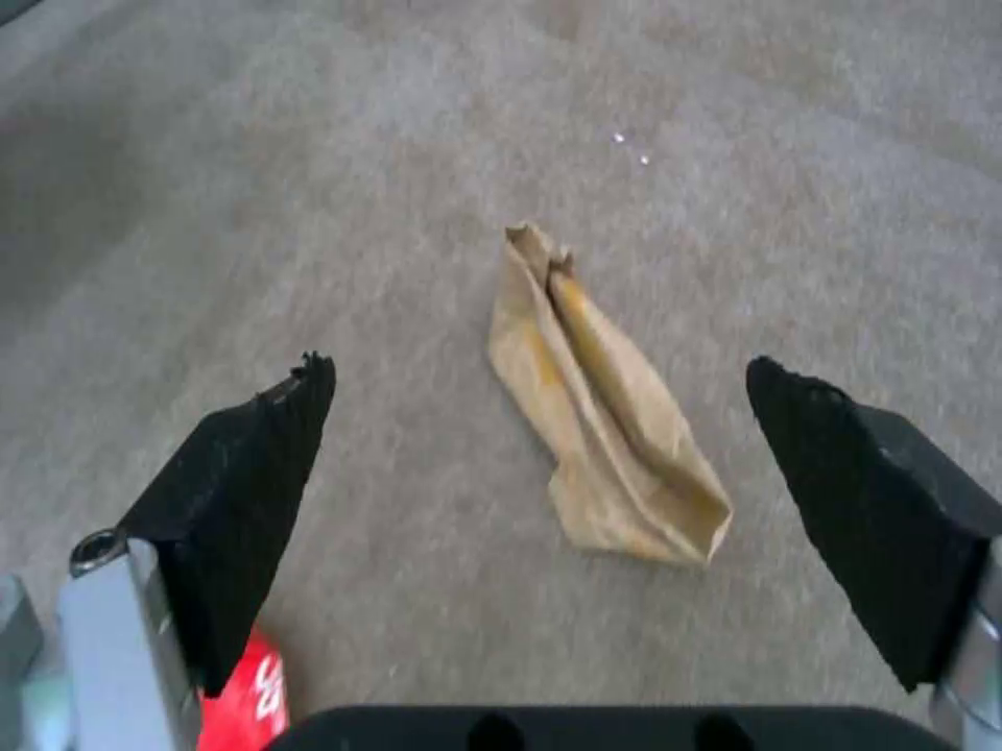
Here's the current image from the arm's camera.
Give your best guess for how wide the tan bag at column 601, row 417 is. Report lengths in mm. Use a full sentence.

In reality, the tan bag at column 601, row 417 is 79 millimetres wide.

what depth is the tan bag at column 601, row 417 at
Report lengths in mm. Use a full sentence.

The tan bag at column 601, row 417 sits 296 millimetres from the camera.

